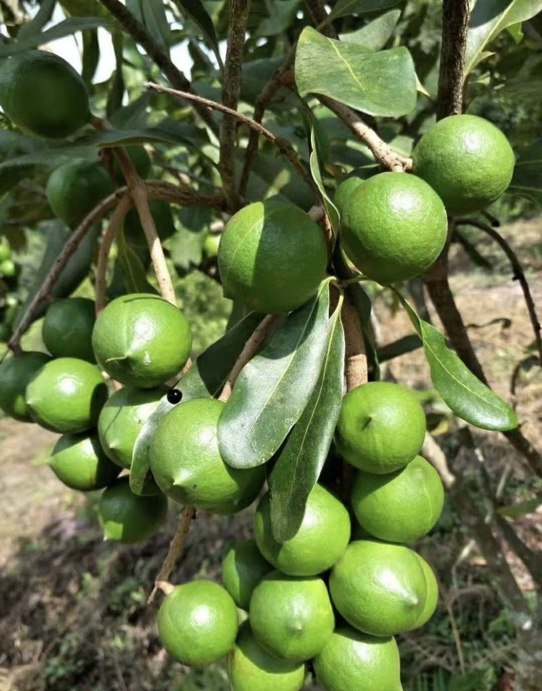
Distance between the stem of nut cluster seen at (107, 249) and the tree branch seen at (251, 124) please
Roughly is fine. Estimated: 3 inches.
